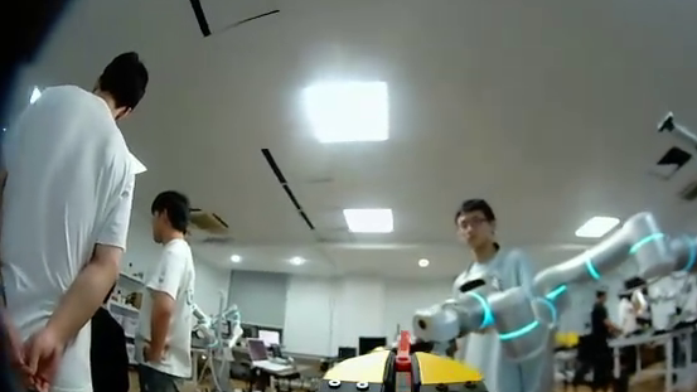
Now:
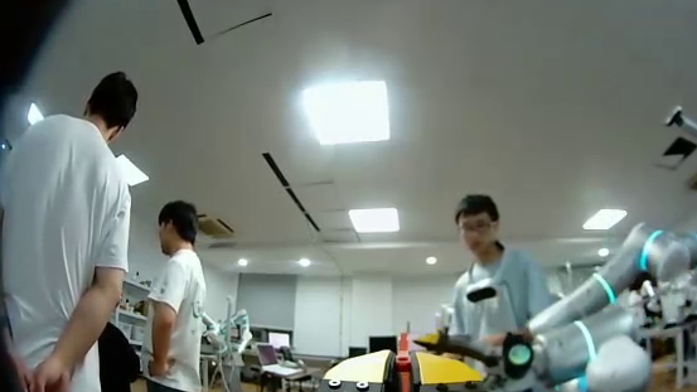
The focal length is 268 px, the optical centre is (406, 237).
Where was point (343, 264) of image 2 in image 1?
[336, 263]
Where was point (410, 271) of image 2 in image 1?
[402, 273]
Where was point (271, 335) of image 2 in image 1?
[261, 333]
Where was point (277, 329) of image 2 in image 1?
[268, 327]
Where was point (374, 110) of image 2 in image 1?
[374, 110]
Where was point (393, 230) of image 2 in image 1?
[388, 231]
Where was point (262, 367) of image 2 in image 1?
[253, 362]
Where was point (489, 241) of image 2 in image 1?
[485, 237]
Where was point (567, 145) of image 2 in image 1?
[562, 152]
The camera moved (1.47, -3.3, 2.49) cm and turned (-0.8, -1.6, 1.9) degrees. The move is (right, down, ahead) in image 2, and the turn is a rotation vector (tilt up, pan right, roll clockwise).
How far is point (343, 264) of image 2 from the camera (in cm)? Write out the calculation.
In image 1: (336, 263)
Lens distortion: small
Corrected for the turn = (336, 263) rotated by (0.8, 1.6, -1.9) degrees = (345, 261)
Shift in y = 261 - 264 = -3 px, too small to triangulate
Depth by eye ≈ 465.7 cm
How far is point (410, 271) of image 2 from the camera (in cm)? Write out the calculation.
In image 1: (402, 273)
Lens distortion: small
Corrected for the turn = (402, 273) rotated by (0.8, 1.6, -1.9) degrees = (411, 269)
Shift in y = 269 - 271 = -2 px, too small to triangulate
Depth by eye ≈ 512.3 cm
